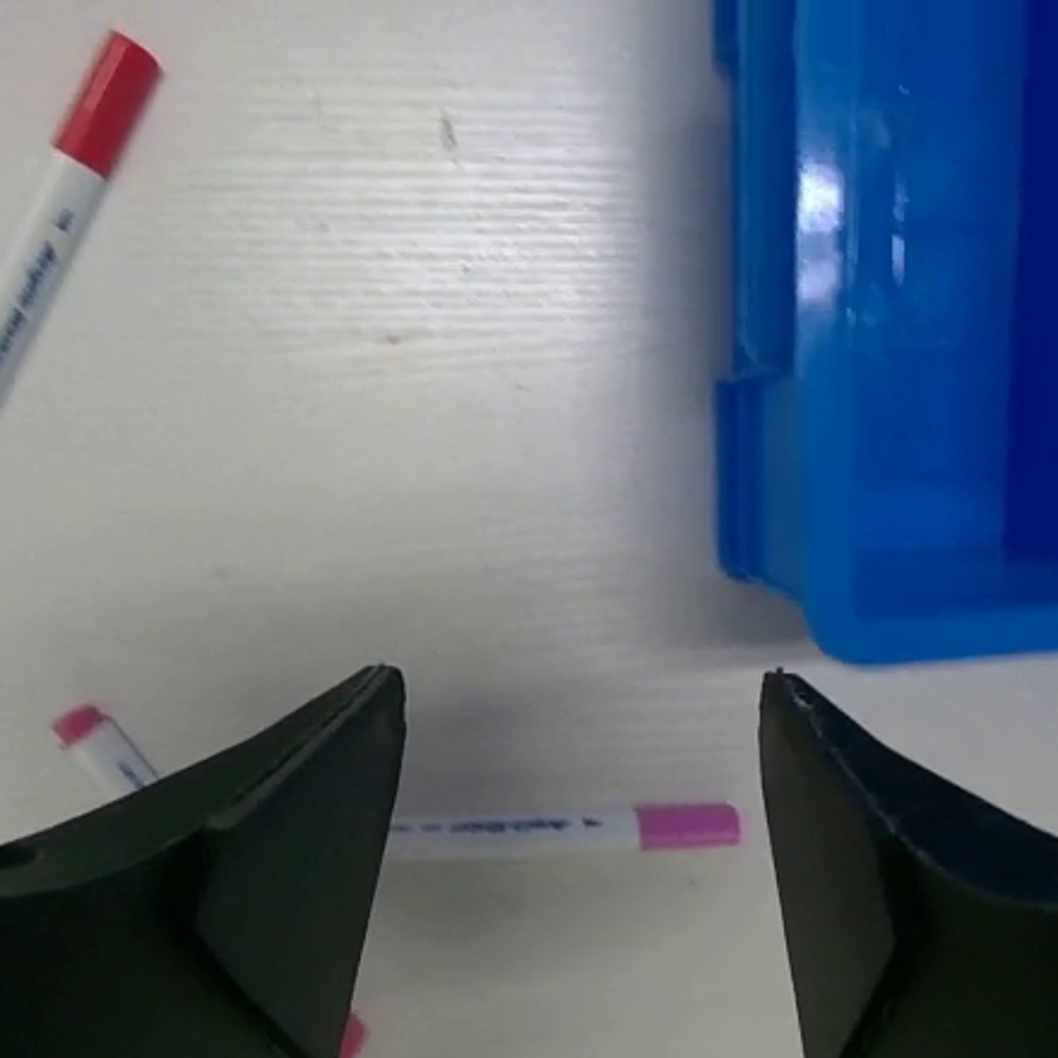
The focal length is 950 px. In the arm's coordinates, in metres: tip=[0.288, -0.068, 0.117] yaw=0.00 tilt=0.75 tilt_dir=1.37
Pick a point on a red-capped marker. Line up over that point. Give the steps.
Red-capped marker: pixel (18, 277)
Going straight down, the gripper lands at: (521, 585)
Gap right in the picture ≈ -0.119 m
Gap up in the picture ≈ 0.078 m
Picture right, in the arm's axes = (cos(yaw), sin(yaw)) = (cos(0.00), sin(0.00)) = (1.000, 0.000)
Picture up, in the arm's axes = (-sin(yaw), cos(yaw)) = (0.000, 1.000)
Move = gap right × picture right + gap up × picture up = -0.119 × (1.000, 0.000) + 0.078 × (0.000, 1.000) = (-0.119, 0.078) m
New position = tip + move = (0.288, -0.068) + (-0.119, 0.078) = (0.169, 0.010) m
Distance to move = √((-0.119)² + 0.078²) = 0.142 m
Lined up before the move (within 0.02 m)? 0.142 ≥ 0.02, so no
